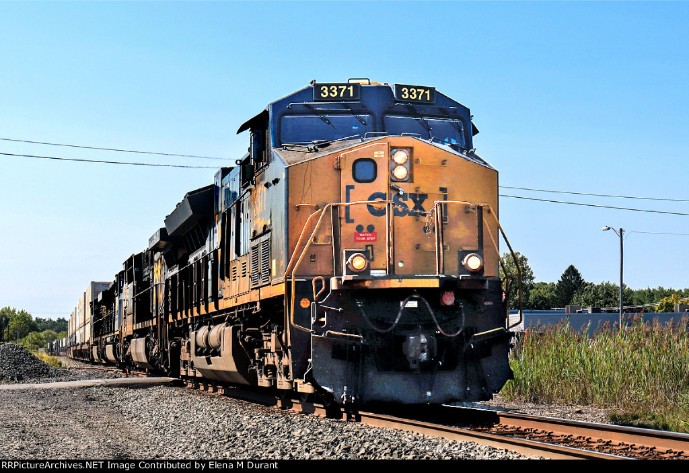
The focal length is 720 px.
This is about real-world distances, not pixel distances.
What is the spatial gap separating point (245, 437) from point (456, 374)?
2566 millimetres

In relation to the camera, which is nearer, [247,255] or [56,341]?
[247,255]

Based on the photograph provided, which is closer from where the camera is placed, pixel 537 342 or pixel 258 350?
pixel 258 350

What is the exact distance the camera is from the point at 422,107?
989cm

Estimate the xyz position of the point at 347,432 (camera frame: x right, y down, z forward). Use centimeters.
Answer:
(3, 204, 745)

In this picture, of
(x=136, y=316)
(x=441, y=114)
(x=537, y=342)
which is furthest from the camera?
(x=136, y=316)

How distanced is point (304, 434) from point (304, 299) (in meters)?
1.70

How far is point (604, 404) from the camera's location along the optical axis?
35.5 ft

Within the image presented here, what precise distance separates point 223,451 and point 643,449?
12.8 feet

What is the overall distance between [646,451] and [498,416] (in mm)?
2379

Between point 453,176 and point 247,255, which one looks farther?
point 247,255

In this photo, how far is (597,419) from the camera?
9398mm

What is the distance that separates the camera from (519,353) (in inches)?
502

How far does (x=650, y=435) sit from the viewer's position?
6.67 m

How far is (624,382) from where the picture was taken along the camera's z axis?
35.4 ft

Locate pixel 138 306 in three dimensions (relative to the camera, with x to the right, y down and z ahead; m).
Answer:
(-6.51, 2.21, 22.69)

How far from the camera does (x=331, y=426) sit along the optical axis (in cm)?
792

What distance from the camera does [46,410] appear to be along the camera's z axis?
1253 centimetres

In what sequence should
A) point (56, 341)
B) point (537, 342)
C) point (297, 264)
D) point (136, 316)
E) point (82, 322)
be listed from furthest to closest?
point (56, 341) > point (82, 322) > point (136, 316) > point (537, 342) > point (297, 264)

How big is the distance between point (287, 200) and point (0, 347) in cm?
2308

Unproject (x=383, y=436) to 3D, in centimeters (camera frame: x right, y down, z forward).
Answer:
(39, 196, 705)

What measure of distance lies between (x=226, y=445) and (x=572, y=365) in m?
6.51

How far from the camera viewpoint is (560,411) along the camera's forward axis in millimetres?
10367
